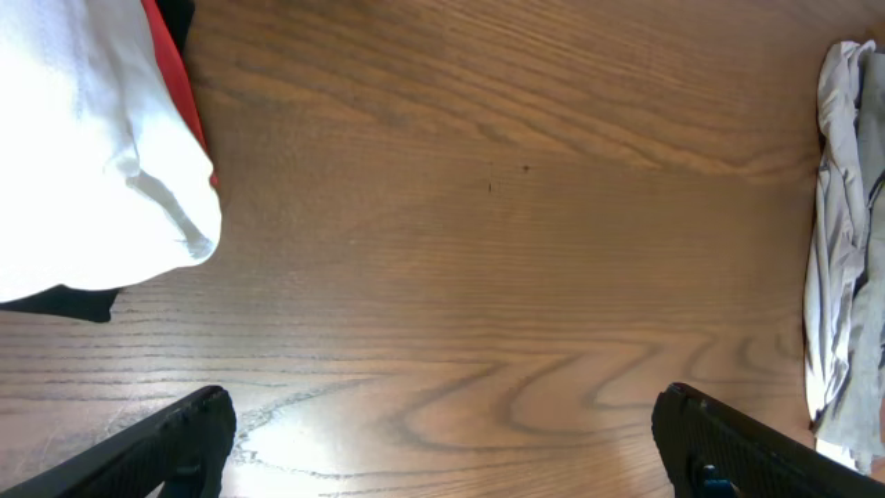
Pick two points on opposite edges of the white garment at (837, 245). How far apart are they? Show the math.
Actual size: about 46.2 cm
Edge pixels: (827, 404), (850, 43)
Size in pixels = sqrt((850 - 827)^2 + (404 - 43)^2) = 362 px
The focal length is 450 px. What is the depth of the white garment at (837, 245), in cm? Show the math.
Depth = focal length * actual size / size in pixels = 450 * 46.2 / 362 = 57.4 cm
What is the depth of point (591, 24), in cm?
38.8
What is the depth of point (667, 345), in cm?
46.9
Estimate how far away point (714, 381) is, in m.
0.51
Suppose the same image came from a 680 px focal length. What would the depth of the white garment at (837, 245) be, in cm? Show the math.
Depth = focal length * actual size / size in pixels = 680 * 46.2 / 362 = 86.8 cm
